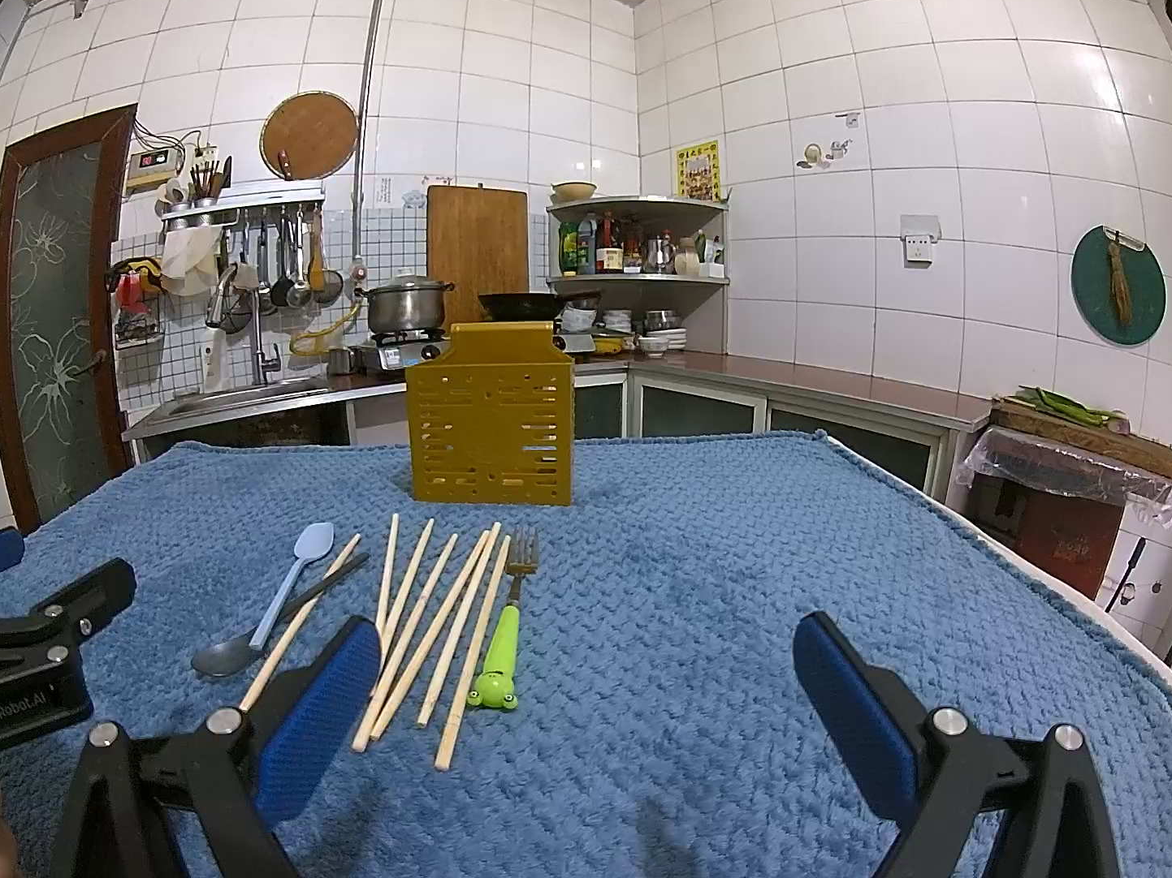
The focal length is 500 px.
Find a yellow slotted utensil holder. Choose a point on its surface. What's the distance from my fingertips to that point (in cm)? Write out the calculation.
Where the fingertips would meet: pixel (588, 607), depth ≈ 12.9 cm
Yellow slotted utensil holder: pixel (491, 415), depth ≈ 43.8 cm
Ahead = object depth - fingertip depth = 43.8 - 12.9 = 30.9 cm
Right of the fingertips ≈ -8.3 cm
Down from the fingertips ≈ -8.5 cm
Straight-line distance = sqrt(ahead^2 + right^2 + down^2) = sqrt(30.9^2 + (-8.3)^2 + (-8.5)^2) = 33.1 cm
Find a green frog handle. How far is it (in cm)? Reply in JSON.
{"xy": [502, 643], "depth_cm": 25.3}
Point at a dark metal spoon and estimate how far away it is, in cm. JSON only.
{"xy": [223, 658], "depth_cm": 20.8}
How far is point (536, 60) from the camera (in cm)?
167.5
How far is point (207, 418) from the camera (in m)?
0.947
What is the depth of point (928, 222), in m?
1.173
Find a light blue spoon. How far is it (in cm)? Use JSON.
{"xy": [291, 583], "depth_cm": 29.0}
